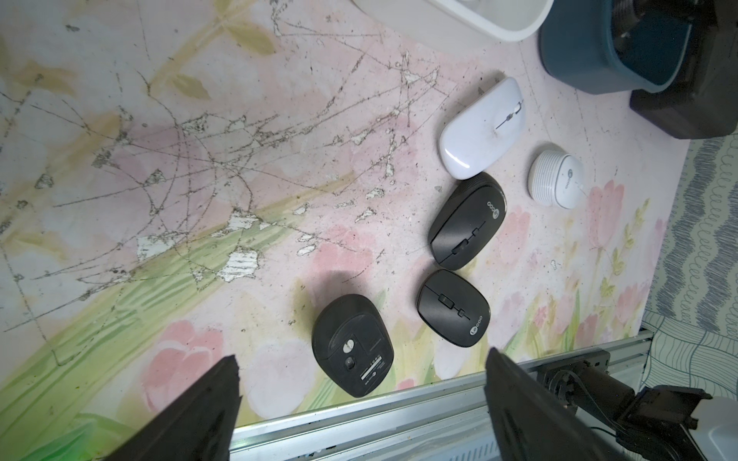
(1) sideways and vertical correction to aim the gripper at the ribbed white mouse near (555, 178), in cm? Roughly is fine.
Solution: 21 centimeters to the right, then 0 centimeters up
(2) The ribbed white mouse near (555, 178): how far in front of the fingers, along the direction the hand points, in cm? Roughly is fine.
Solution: approximately 21 centimeters
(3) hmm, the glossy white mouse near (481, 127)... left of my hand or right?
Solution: right
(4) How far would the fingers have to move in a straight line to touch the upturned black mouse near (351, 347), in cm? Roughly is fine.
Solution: approximately 11 centimeters
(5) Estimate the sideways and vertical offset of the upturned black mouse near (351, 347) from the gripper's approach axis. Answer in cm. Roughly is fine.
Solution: 1 centimeter to the left, then 8 centimeters down
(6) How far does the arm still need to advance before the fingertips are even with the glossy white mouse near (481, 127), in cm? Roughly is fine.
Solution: approximately 18 centimeters
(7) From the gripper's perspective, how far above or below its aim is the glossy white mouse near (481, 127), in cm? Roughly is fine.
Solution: 6 centimeters up
